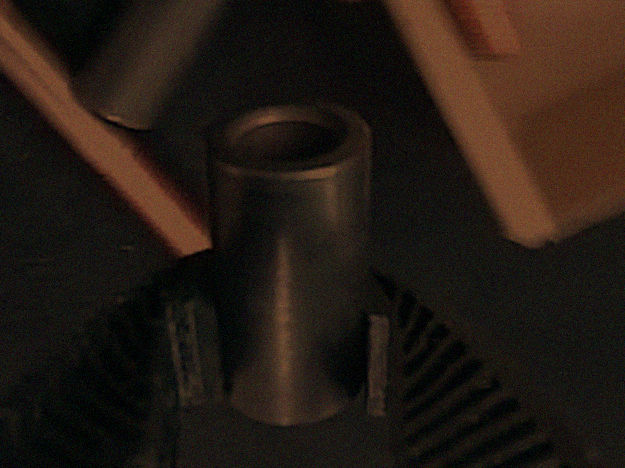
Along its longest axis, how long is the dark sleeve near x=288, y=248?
1.7 inches.
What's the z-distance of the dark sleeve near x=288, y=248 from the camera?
4.5 inches from the camera.
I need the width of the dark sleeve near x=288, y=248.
Somewhere near 0.8 inches.
